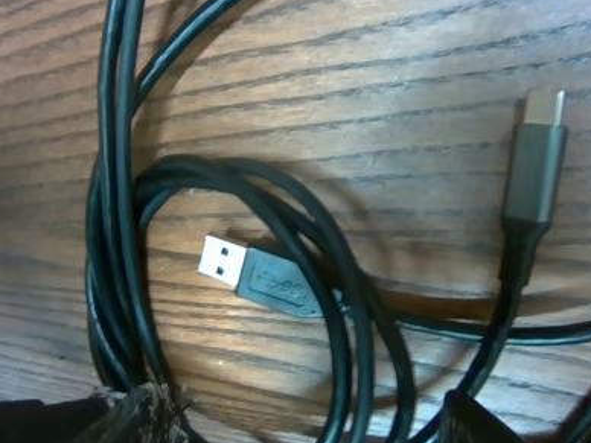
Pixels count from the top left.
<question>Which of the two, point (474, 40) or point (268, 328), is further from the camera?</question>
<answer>point (268, 328)</answer>
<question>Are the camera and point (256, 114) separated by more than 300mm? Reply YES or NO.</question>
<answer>NO</answer>
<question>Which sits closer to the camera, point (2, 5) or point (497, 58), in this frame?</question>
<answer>point (497, 58)</answer>
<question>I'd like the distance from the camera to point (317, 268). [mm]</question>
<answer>127</answer>
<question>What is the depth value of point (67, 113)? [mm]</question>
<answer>164</answer>
